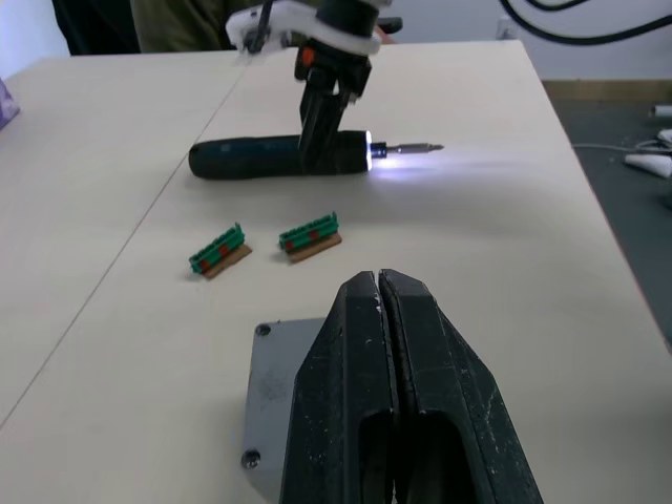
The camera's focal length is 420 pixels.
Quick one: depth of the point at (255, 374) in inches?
7.7 in.
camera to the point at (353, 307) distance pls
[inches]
2.8 in.
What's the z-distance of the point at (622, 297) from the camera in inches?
10.7 in.
